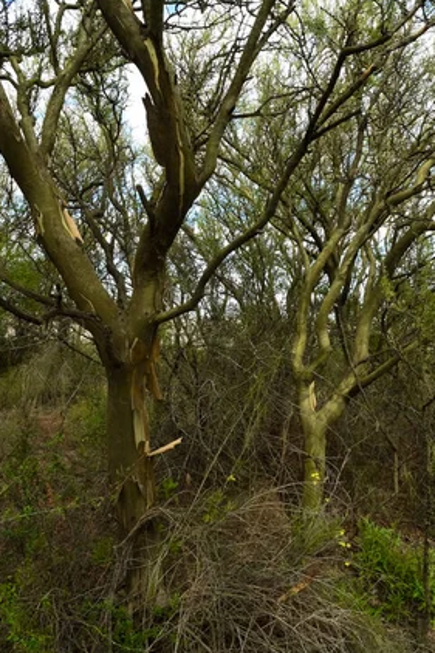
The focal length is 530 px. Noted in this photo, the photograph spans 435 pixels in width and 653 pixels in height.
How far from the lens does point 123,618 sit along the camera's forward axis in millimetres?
2929

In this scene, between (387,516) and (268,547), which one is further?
(387,516)

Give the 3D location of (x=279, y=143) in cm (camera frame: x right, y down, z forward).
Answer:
(75, -221, 630)

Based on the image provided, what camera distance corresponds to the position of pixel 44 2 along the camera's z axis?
3.68 meters

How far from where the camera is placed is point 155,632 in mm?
2831

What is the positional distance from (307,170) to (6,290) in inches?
197

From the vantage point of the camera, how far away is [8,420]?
5619mm

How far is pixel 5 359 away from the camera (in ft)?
30.3

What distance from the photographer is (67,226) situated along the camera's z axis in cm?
312

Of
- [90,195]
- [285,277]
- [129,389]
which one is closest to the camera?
[129,389]

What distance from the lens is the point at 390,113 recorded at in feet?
17.4

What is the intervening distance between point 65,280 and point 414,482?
4.50 meters

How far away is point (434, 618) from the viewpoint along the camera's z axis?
13.5 feet

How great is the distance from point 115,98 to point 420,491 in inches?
209

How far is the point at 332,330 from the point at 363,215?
7.16 ft

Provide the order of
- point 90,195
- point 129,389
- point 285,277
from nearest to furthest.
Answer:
point 129,389
point 90,195
point 285,277

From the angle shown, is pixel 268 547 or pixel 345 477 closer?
pixel 268 547

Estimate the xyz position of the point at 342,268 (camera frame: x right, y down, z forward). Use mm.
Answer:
(1269, -588, 5283)

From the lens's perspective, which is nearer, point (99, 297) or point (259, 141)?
point (99, 297)

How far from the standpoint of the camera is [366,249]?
625 cm

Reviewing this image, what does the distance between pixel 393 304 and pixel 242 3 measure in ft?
9.09

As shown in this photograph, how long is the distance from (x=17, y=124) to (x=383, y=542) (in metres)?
4.22

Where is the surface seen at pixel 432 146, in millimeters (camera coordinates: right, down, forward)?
(1977, -1657, 4752)
